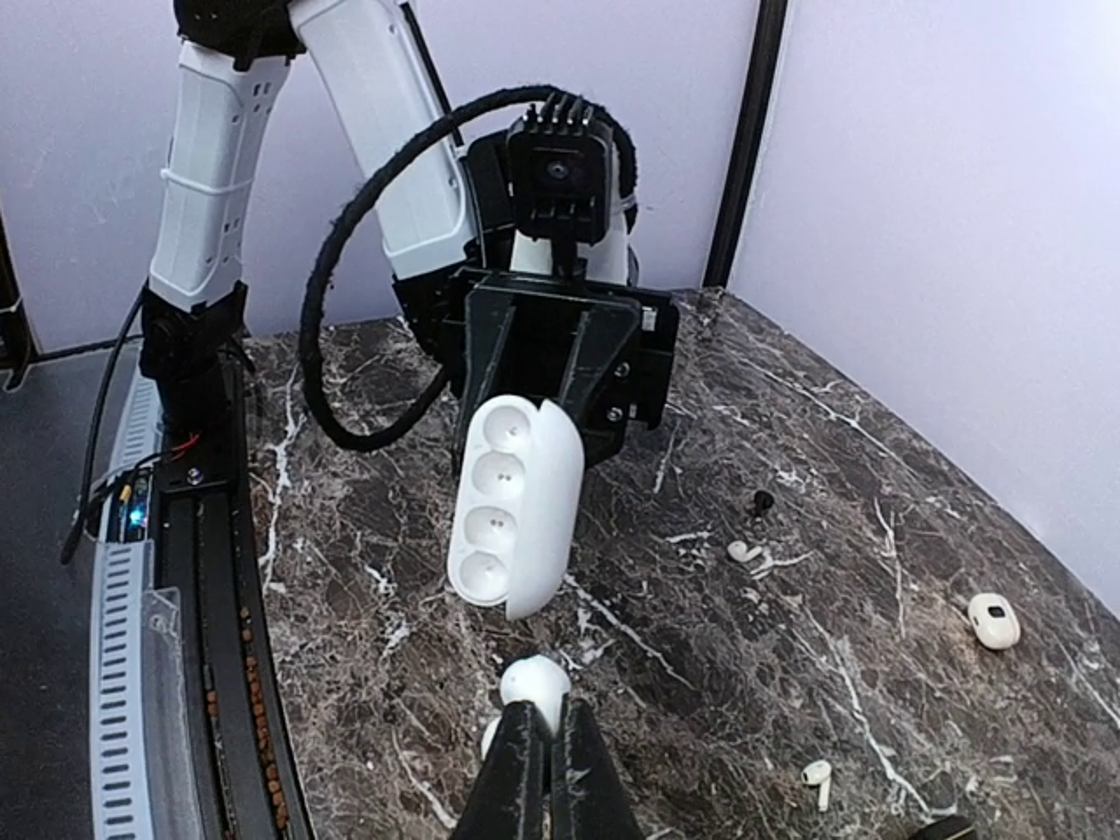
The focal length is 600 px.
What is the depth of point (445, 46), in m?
0.591
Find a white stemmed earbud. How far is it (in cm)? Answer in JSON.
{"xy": [818, 774], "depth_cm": 29.0}
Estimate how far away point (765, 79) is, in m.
0.759
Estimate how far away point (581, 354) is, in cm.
21.4
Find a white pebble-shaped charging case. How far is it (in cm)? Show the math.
Pixel: (522, 454)
Edges: (500, 602), (533, 404)
Size in the image = √((533 − 500)² + (602 − 404)²) = 201 px
True size ≈ 6.2 cm
Distance = focal length × true size ÷ size in the image = 600 × 6.2 ÷ 201 = 18.5 cm
